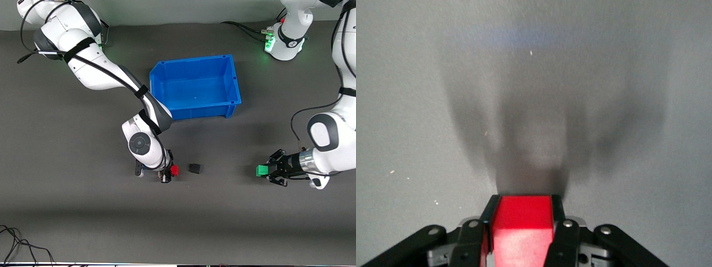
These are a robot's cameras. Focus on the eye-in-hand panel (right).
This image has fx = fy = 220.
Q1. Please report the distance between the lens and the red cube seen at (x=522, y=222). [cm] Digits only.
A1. 12.1

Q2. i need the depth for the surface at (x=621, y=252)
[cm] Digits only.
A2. 9.2

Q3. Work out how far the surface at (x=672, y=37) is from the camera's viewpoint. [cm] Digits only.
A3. 12.7

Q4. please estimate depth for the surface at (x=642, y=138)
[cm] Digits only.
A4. 14.7

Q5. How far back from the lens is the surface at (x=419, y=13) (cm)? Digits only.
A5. 12.7

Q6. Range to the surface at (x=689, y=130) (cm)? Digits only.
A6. 14.4

